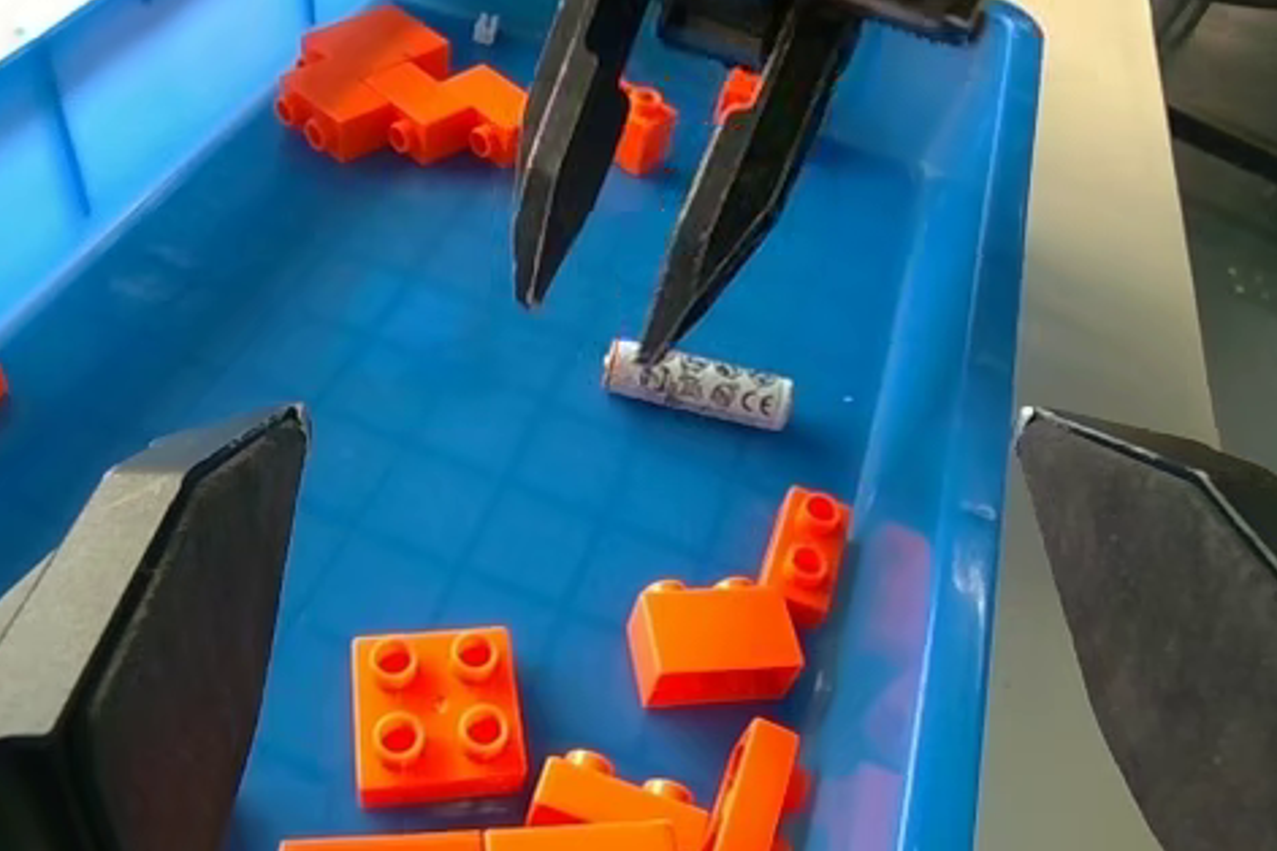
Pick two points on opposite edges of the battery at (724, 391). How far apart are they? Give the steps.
Real size ≈ 4.4 cm
Edges: (607, 363), (791, 407)
Size in the image = sqrt((791 - 607)^2 + (407 - 363)^2) = 189 px
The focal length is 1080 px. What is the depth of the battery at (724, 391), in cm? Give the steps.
Depth = focal length * real size / size in the image = 1080 * 4.4 / 189 = 25.1 cm
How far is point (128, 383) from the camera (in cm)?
24.2
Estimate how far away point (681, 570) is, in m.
0.229
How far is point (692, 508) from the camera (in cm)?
24.1
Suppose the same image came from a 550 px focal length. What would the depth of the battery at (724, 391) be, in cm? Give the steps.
Depth = focal length * real size / size in the image = 550 * 4.4 / 189 = 12.8 cm
